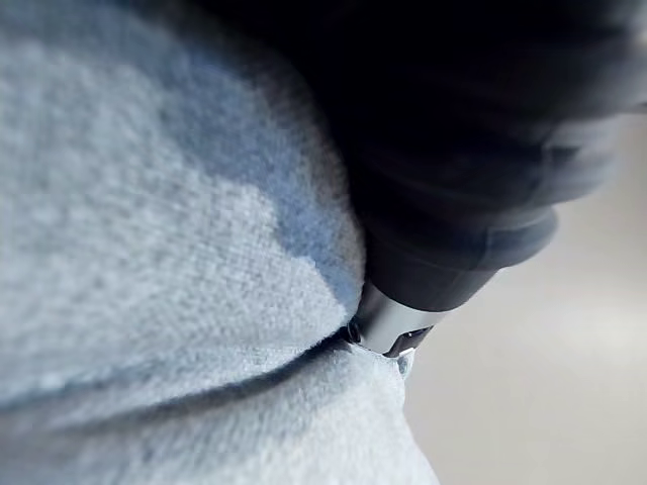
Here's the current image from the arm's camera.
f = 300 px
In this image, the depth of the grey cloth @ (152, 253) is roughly 5 cm.
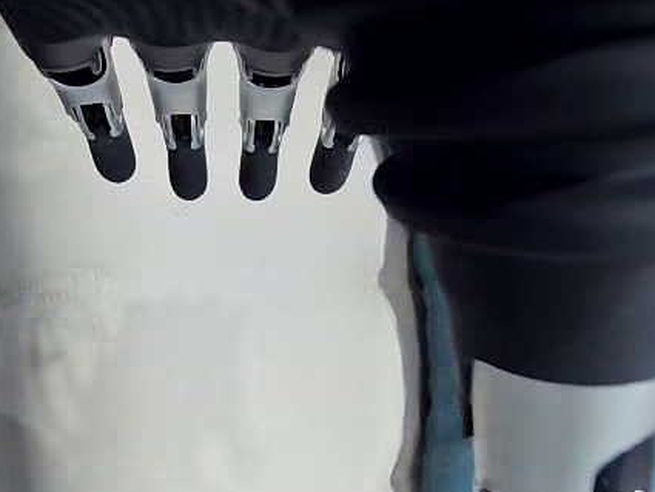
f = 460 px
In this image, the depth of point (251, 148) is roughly 17 cm.
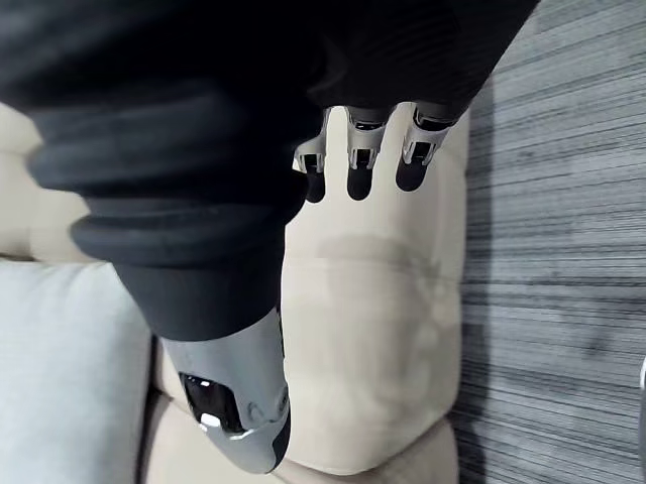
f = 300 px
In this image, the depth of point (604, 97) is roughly 47 cm.
